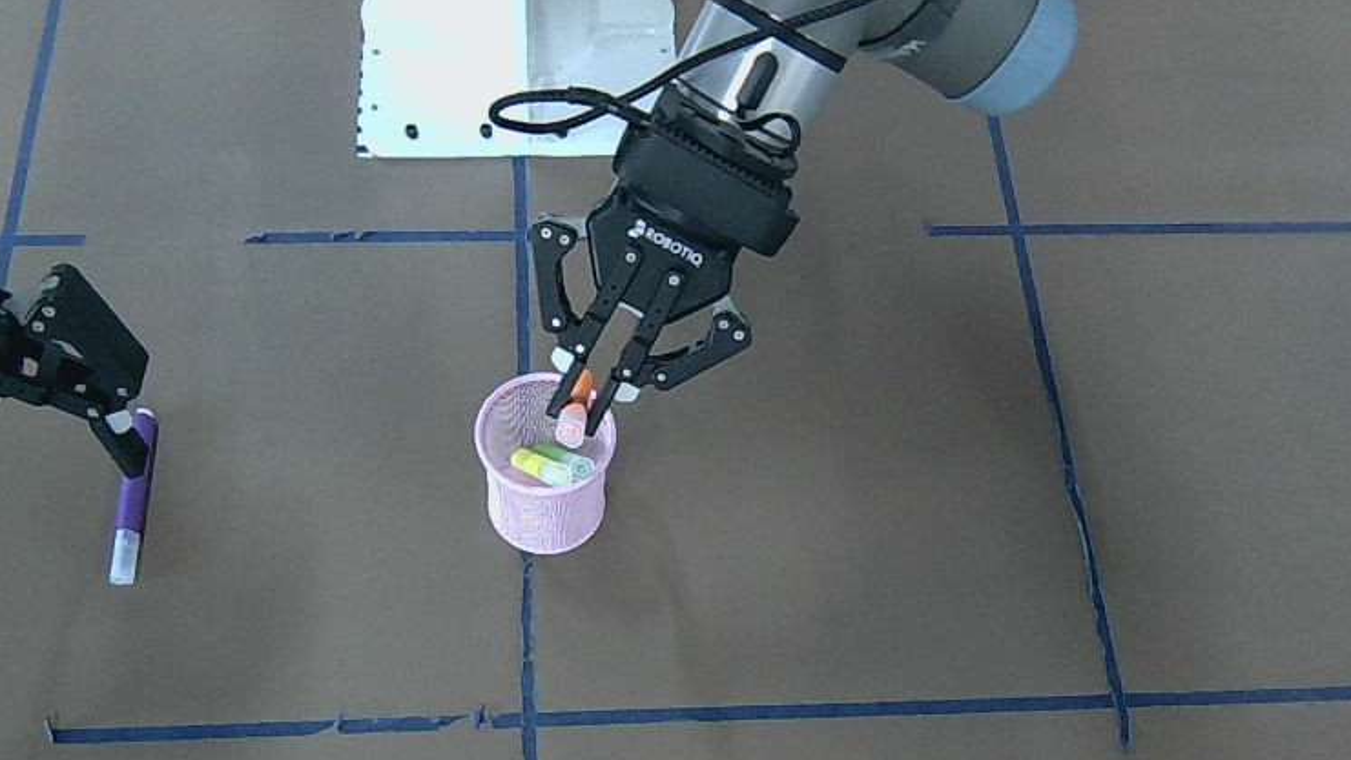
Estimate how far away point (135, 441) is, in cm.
59.2
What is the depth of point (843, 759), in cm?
83.6
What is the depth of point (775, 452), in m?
0.926
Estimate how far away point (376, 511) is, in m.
0.892
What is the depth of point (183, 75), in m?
1.048
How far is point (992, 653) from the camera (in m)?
0.872
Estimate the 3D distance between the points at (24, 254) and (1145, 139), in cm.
91.6
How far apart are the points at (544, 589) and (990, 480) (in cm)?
33.8
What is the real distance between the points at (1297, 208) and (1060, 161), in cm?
19.7
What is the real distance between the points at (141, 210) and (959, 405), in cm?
65.4
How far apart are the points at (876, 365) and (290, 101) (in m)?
0.528
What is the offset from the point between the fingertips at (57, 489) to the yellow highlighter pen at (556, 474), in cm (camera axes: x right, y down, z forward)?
23.7, -2.0, 17.5
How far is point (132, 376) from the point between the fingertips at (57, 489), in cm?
9.3
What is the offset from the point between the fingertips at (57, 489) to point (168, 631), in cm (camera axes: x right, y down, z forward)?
-2.7, 8.1, 23.1
